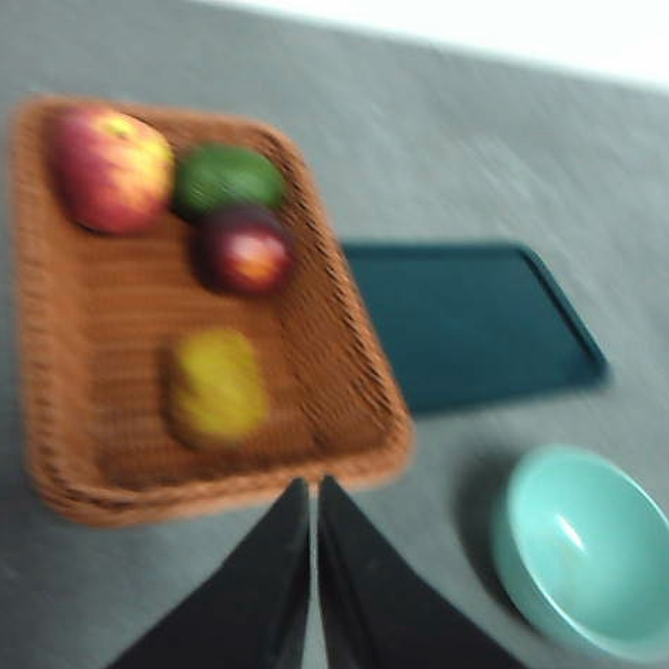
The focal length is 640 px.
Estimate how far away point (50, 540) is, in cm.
32.3
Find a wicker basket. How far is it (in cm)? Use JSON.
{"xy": [61, 483], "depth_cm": 28.0}
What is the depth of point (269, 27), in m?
0.710
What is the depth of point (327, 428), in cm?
39.4
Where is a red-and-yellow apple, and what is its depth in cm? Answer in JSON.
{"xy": [114, 166], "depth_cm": 39.0}
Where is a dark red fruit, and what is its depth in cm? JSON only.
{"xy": [246, 249], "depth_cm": 40.4}
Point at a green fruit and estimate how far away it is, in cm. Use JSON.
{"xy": [227, 179], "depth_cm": 43.8}
